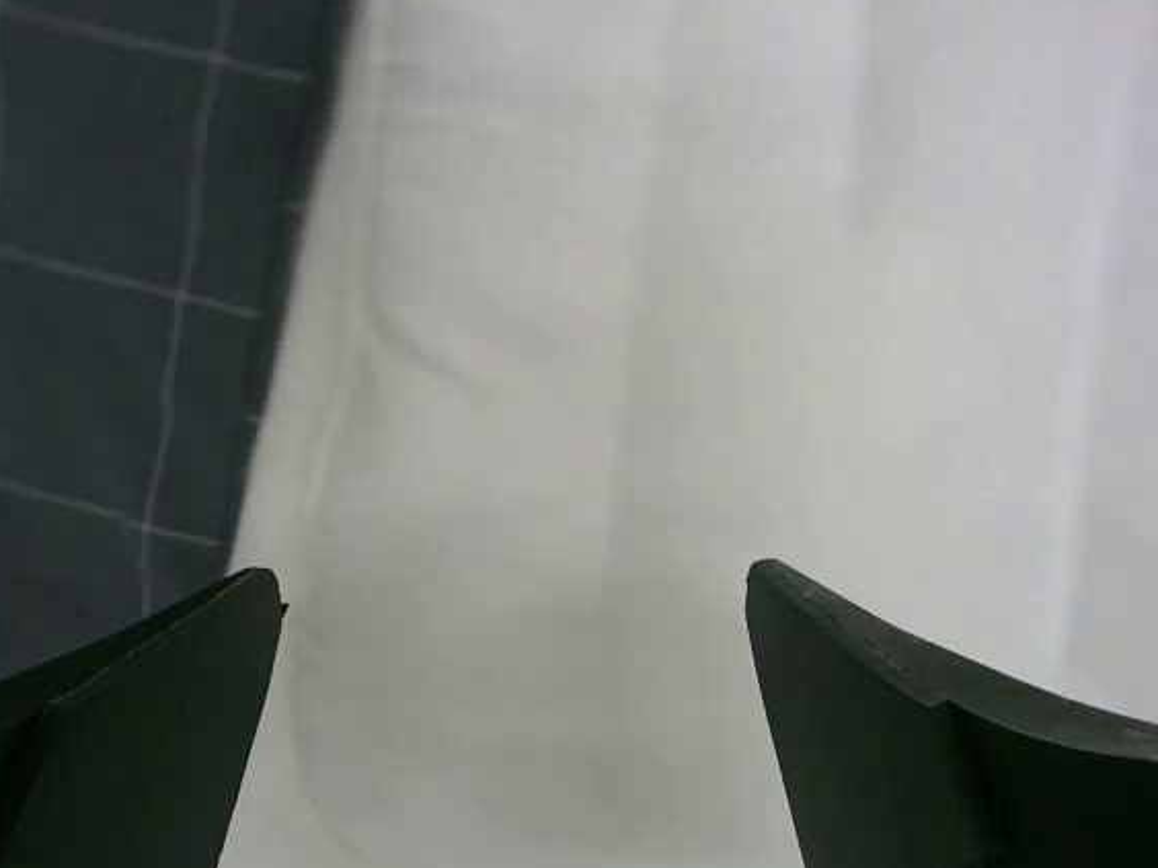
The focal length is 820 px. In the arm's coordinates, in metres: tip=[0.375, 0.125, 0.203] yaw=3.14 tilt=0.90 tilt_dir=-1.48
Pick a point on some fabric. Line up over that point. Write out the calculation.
Fabric: pixel (99, 142)
Spot straight below the gripper: (560, 546)
Gap right in the image ≈ -0.198 m
Gap up in the image ≈ 0.166 m
Image right, in the arm's axes = (cos(yaw), sin(yaw)) = (cos(3.14), sin(3.14)) = (-1.000, 0.002)
Image up, in the arm's axes = (-sin(yaw), cos(yaw)) = (-0.002, -1.000)
Move = gap right · image right + gap up · image up = -0.198 · (-1.000, 0.002) + 0.166 · (-0.002, -1.000) = (0.198, -0.166) m
Goal = tip + move = (0.375, 0.125) + (0.198, -0.166) = (0.573, -0.041) m
Distance to move = √(0.198² + (-0.166)²) = 0.258 m
Already lined up (within 0.02 m)? 0.258 ≥ 0.02, so no
